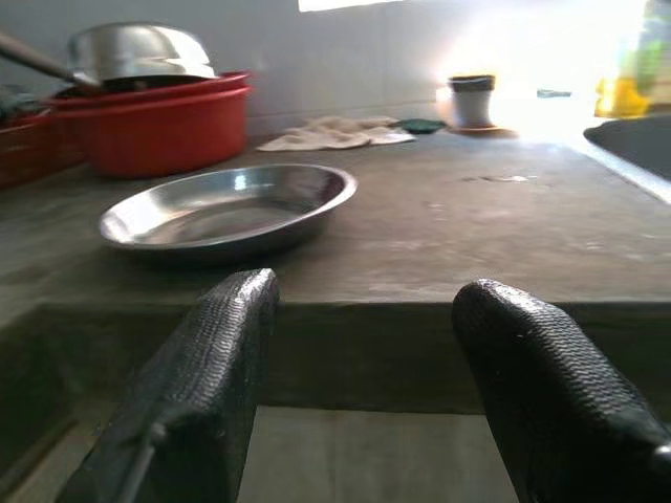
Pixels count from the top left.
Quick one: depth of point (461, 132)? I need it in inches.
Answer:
24.4 in.
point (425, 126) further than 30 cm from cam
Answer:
Yes.
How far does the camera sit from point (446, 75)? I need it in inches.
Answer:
27.1 in.
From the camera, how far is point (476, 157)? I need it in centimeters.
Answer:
47.8 cm.
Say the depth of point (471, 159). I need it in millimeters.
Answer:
470 mm.
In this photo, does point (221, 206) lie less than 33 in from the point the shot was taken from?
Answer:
Yes.
